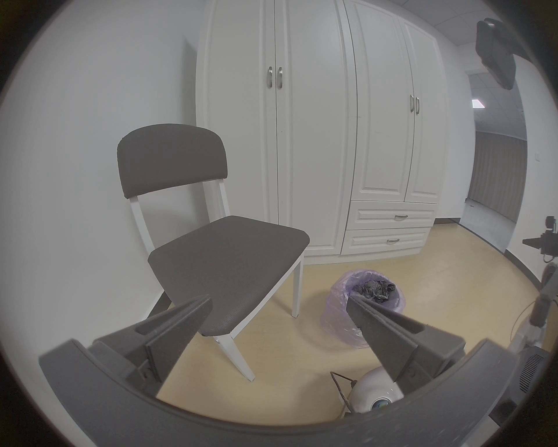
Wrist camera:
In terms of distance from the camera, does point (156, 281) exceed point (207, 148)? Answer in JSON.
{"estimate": true}
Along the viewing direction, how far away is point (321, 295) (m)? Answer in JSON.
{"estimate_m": 0.743}
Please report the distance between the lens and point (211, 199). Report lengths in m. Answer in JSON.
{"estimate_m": 0.769}
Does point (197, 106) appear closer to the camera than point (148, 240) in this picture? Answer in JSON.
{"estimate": false}
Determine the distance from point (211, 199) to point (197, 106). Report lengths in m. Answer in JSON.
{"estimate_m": 0.486}
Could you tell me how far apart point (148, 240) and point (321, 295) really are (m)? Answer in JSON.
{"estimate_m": 0.804}
